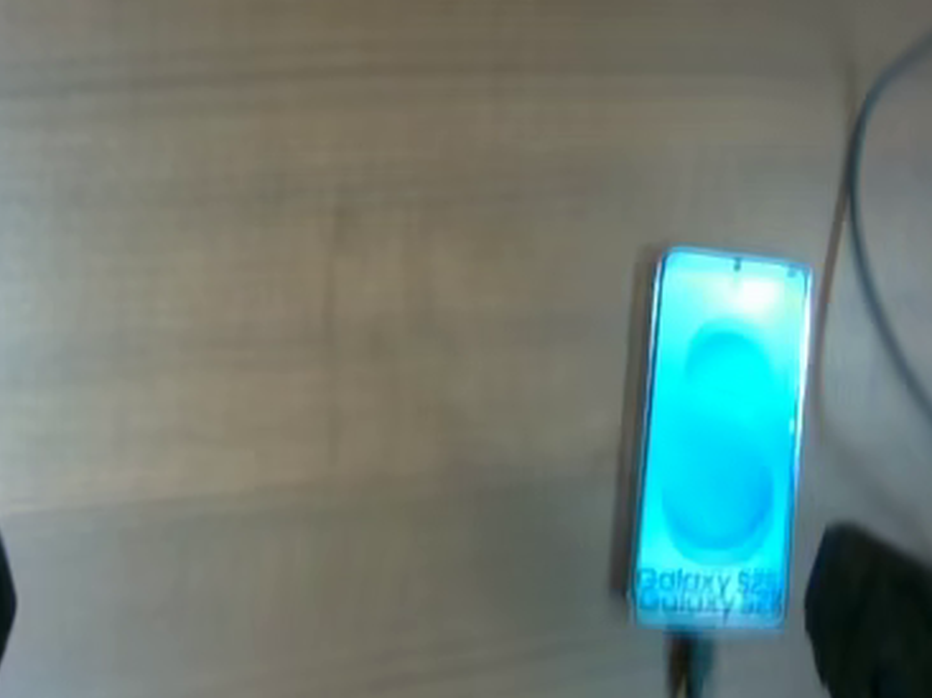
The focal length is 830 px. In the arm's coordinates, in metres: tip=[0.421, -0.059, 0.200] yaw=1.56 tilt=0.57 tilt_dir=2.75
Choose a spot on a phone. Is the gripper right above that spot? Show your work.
Phone: at (719, 345)
Spot straight below the gripper: (283, 404)
Offset right in the picture ≈ 0.172 m
Offset up in the picture ≈ 0.022 m
Picture right, in the arm's axes = (cos(yaw), sin(yaw)) = (cos(1.56), sin(1.56)) = (0.011, 1.000)
Picture up, in the arm's axes = (-sin(yaw), cos(yaw)) = (-1.000, 0.011)
Move = offset right * picture right + offset up * picture up = 0.172 * (0.011, 1.000) + 0.022 * (-1.000, 0.011) = (-0.020, 0.172) m
Goal = tip + move = (0.421, -0.059) + (-0.020, 0.172) = (0.401, 0.113) m
Length of the move = sqrt((-0.020)^2 + 0.172^2) = 0.173 m
Lined up (within 0.02 m)? 0.173 >= 0.02, so no
